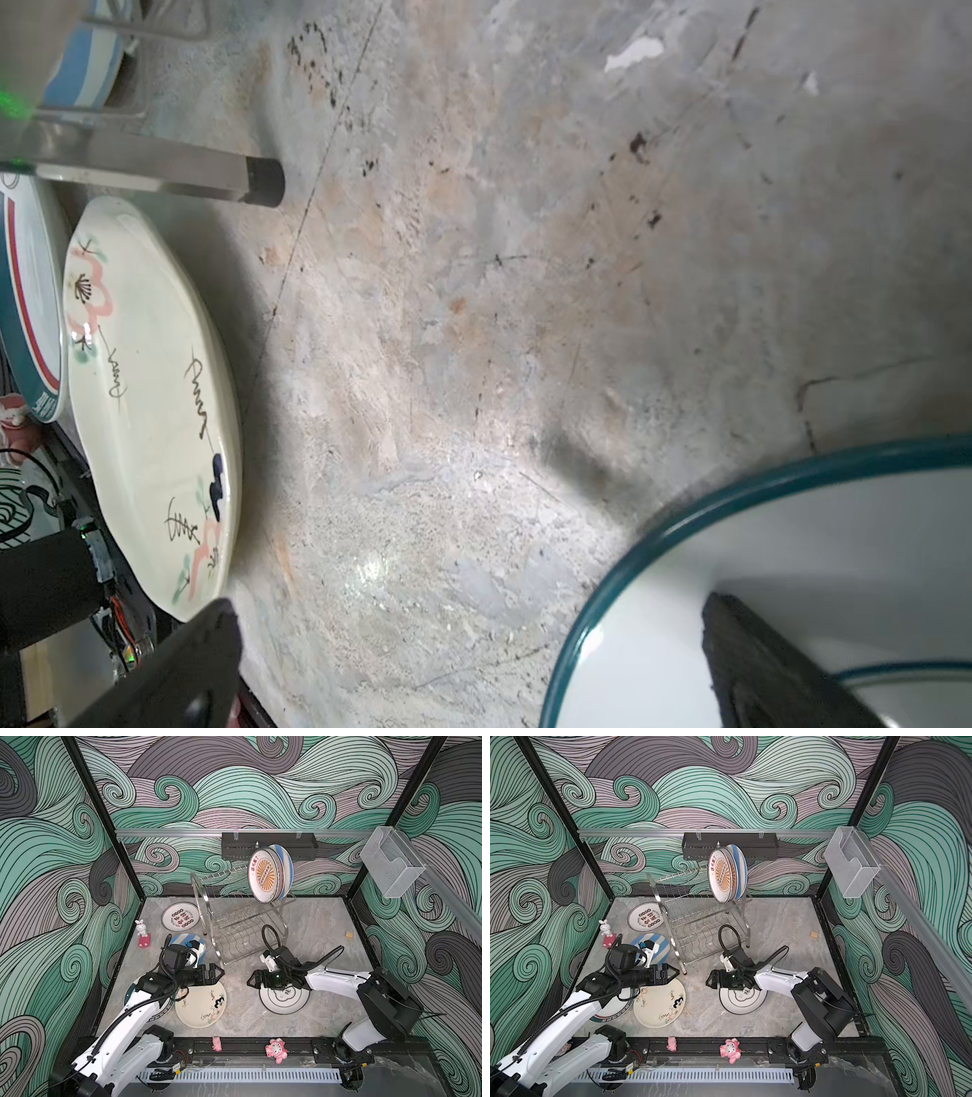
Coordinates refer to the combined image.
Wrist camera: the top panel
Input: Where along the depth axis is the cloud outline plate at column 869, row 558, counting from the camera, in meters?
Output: 0.081 m
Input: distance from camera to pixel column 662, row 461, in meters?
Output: 0.103 m
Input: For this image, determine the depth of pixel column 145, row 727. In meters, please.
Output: 0.068 m
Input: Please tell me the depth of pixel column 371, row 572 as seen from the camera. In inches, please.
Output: 6.7 in
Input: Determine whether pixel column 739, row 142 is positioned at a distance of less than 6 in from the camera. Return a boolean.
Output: True
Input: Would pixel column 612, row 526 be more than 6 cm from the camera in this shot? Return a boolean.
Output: True
